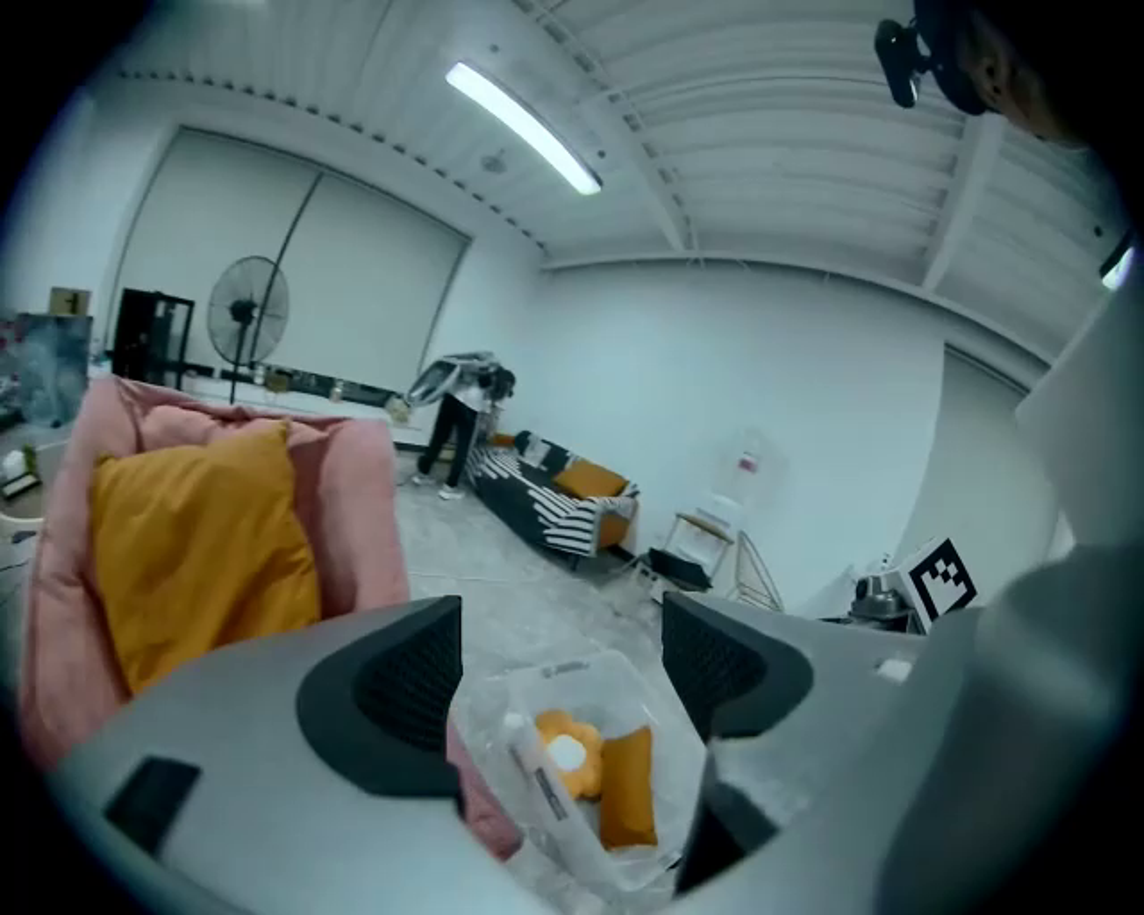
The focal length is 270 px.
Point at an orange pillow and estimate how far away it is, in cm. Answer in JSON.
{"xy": [585, 478], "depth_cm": 227.6}
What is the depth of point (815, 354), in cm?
144.1
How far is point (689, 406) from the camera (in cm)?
201.5
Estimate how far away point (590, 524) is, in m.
1.703
